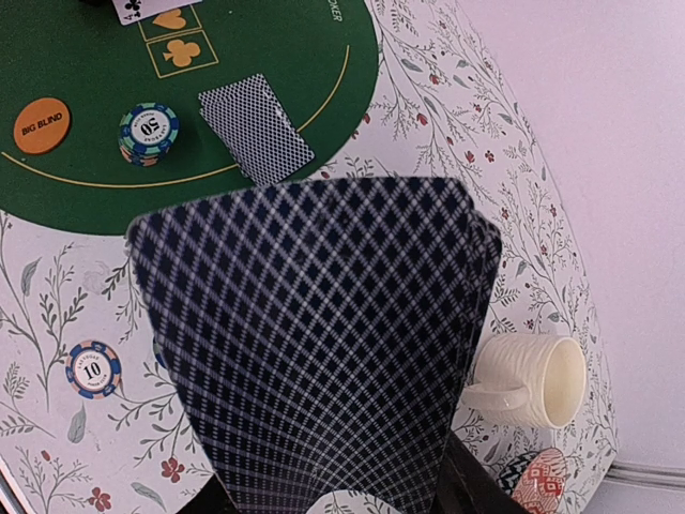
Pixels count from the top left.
What's the depth to point (126, 363) in mm? ~209 millimetres
What's the depth to point (350, 136) in mm? ~323 millimetres
Who's farther from the camera here, point (578, 163) or point (66, 181)? point (578, 163)
From where the camera is, is point (52, 406) the more distant one compared to point (489, 34)? Yes or no? no
Is point (647, 352) more distant from the camera than 1000 millimetres? Yes or no? no
